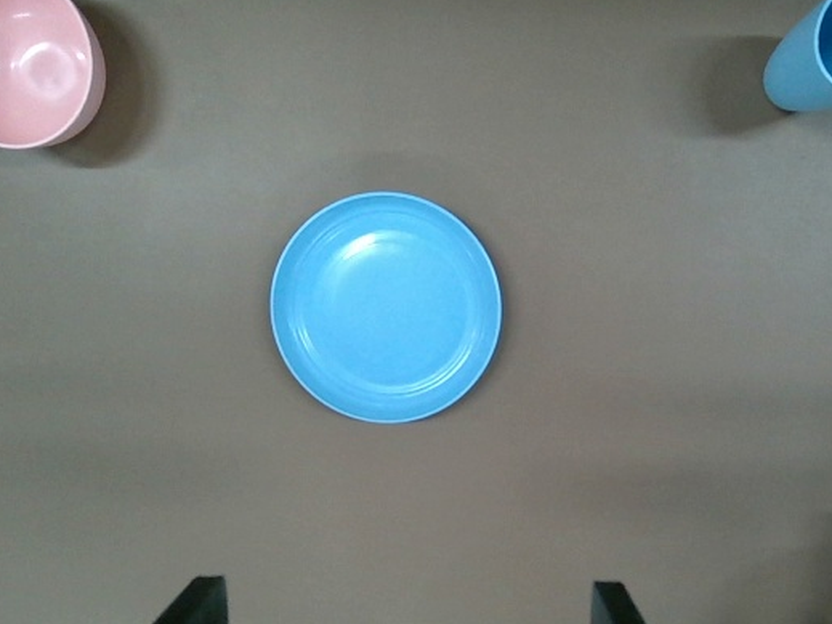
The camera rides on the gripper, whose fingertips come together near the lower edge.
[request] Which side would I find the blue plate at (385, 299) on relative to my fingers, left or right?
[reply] left
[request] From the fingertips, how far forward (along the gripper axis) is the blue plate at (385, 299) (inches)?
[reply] 16
